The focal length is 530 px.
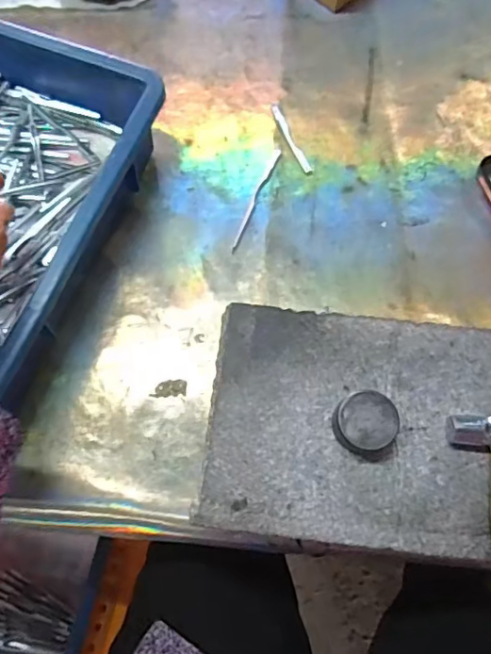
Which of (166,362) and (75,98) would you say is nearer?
(166,362)

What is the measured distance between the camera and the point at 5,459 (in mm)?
308

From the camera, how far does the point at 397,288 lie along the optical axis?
0.452m

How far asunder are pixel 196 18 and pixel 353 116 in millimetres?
200

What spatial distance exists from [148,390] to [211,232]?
0.148 m

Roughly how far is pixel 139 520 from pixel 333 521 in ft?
0.482

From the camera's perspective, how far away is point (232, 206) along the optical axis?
1.550 feet

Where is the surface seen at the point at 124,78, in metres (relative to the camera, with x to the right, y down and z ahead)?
(-0.100, -0.204, 0.438)

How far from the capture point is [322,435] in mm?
351

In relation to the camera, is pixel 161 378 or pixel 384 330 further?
pixel 161 378

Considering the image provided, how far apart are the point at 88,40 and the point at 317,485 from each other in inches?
19.30

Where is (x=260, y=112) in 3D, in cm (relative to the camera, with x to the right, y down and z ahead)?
(1.4, -20.2, 50.7)

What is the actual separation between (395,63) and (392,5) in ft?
0.255

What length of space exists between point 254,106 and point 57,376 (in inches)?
12.17

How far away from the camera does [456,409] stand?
1.175 feet

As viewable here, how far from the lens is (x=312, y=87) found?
1.710 ft

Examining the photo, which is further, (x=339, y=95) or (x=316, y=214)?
(x=339, y=95)

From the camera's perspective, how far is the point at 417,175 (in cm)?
48.9

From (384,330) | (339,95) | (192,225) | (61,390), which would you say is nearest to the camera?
(384,330)

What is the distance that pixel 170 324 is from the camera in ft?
1.428

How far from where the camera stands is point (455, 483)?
343mm

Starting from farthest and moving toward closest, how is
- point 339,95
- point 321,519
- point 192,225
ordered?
point 339,95, point 192,225, point 321,519

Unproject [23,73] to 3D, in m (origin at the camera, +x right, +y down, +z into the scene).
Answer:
(-0.200, -0.228, 0.475)
